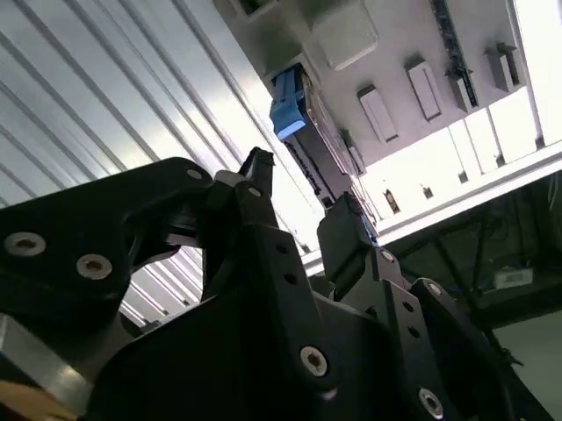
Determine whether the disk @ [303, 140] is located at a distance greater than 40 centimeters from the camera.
No.

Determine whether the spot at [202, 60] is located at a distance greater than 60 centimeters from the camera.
No.

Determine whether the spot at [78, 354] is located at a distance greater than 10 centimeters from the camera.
No.

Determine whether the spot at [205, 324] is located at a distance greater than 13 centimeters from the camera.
No.

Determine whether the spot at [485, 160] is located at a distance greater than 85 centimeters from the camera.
No.

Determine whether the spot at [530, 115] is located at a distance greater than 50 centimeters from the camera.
No.

